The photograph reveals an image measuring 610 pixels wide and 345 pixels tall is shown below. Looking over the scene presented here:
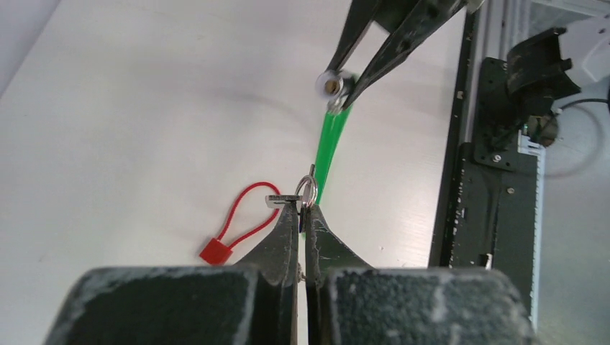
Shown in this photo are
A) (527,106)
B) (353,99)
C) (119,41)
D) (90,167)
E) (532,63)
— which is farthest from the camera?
(119,41)

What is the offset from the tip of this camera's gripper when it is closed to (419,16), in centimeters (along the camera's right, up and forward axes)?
(7.6, 12.1, 5.3)

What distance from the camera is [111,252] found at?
0.428m

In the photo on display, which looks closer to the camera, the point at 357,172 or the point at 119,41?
the point at 357,172

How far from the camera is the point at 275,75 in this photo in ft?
1.685

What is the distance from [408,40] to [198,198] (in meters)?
0.355

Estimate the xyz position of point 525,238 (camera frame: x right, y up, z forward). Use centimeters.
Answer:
(32.3, -9.6, 45.2)

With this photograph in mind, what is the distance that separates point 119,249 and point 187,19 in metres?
0.396

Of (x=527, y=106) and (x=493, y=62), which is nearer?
(x=527, y=106)

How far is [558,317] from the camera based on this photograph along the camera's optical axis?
0.427 metres

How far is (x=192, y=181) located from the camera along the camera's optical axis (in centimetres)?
46.0

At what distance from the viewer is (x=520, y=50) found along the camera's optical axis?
1.319ft

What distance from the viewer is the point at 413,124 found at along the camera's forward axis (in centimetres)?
50.1

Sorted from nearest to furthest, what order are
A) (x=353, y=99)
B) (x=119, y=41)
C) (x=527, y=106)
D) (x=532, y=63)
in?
(x=353, y=99) < (x=532, y=63) < (x=527, y=106) < (x=119, y=41)

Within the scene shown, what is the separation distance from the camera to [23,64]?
0.501m

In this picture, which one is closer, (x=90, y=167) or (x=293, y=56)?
(x=90, y=167)

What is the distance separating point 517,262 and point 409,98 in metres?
0.295

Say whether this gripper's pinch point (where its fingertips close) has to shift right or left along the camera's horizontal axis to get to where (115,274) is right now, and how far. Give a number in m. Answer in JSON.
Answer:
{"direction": "left", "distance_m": 0.020}

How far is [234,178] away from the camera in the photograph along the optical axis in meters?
0.464

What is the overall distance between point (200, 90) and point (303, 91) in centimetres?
16.9

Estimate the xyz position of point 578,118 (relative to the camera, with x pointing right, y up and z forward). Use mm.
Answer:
(457, 92, 514)

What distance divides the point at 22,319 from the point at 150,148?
27.4cm

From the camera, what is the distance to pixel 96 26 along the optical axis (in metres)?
0.526

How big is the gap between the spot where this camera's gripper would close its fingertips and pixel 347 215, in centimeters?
31.6

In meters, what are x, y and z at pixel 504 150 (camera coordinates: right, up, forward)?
(0.312, 0.036, 0.483)

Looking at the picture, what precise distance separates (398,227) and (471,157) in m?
0.165

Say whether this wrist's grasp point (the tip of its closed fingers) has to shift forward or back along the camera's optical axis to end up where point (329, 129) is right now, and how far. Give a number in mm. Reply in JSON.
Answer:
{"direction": "forward", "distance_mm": 124}
